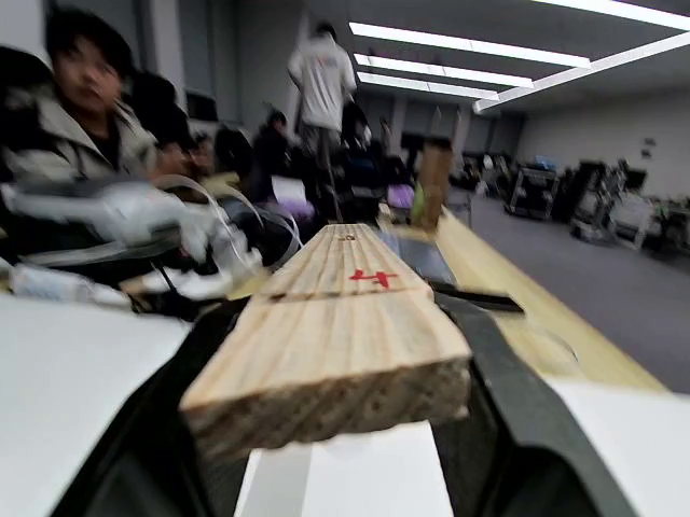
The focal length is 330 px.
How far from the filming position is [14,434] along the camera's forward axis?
10.11 inches

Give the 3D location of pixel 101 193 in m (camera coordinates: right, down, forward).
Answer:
(-0.400, -0.139, 0.539)

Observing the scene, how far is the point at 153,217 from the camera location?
1.849 feet

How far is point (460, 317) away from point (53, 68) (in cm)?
124.8

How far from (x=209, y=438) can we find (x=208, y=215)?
56.1cm

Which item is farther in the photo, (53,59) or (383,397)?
(53,59)

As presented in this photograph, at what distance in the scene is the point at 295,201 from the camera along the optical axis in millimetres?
1021

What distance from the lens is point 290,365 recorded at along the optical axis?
63mm

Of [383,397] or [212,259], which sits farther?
[212,259]

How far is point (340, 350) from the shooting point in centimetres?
6.7

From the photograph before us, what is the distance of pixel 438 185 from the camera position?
1.208 m

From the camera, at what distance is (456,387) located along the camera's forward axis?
0.207 feet

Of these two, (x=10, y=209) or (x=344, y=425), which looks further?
(x=10, y=209)

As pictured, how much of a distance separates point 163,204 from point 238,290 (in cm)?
20.9

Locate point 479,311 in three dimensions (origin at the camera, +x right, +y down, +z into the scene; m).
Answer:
(0.031, 0.008, 0.075)

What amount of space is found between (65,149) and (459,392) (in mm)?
1121

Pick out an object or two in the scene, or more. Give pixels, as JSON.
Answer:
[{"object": "leg", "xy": [345, 323]}]

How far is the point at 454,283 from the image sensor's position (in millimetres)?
702
